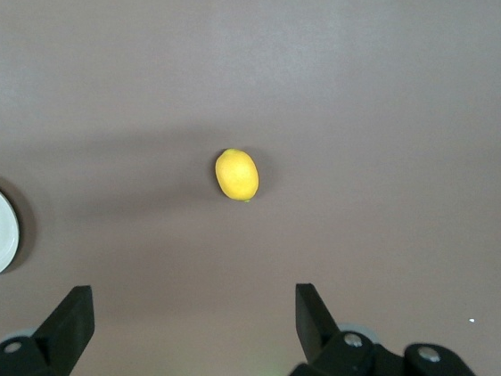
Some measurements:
### Please report the distance between the fingertips and the lemon.
36.7 centimetres away.

